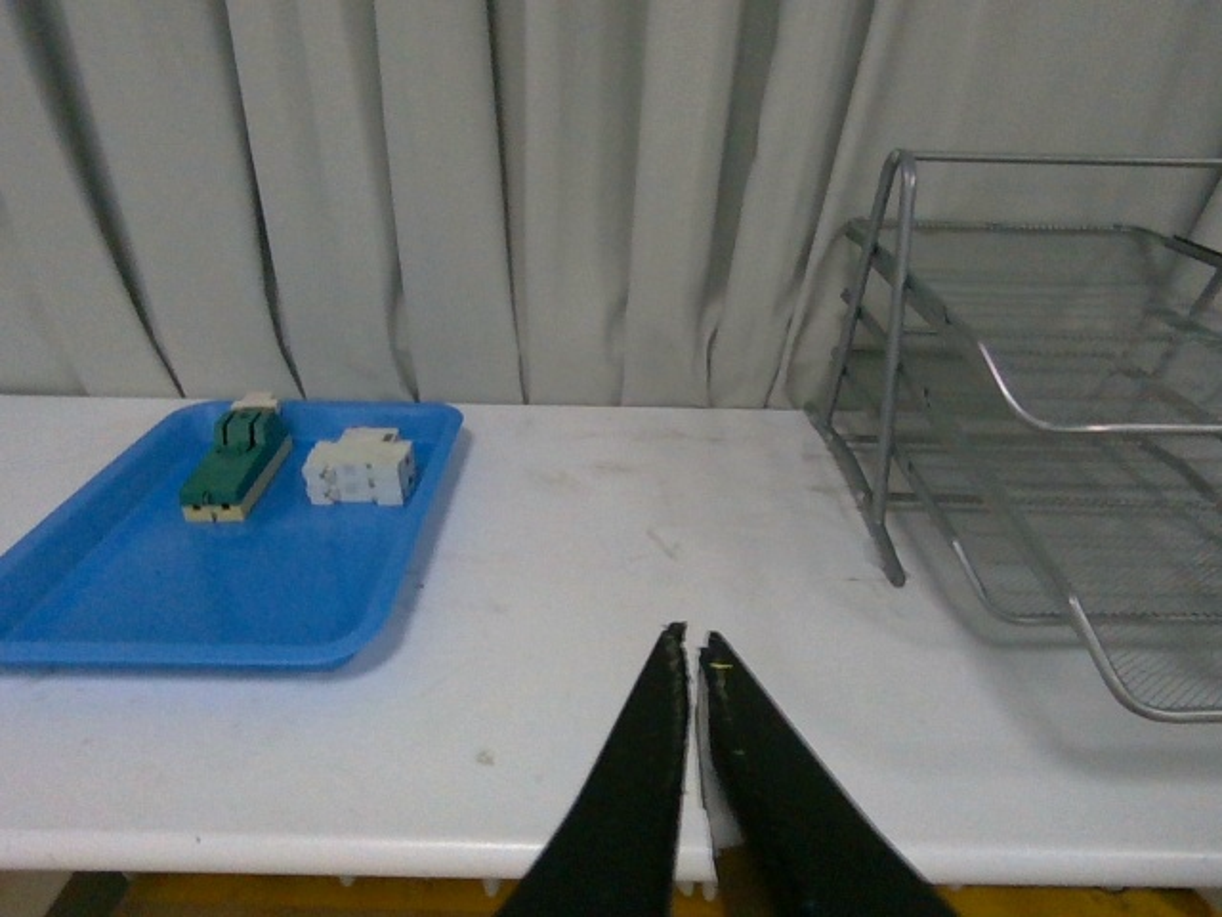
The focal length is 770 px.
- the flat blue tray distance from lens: 53.9 cm
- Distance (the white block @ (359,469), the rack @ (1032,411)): 45.0 cm
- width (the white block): 8.6 cm
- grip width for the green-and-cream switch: 5.6 cm
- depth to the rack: 39.4 cm
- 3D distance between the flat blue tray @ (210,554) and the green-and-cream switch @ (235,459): 9.4 cm
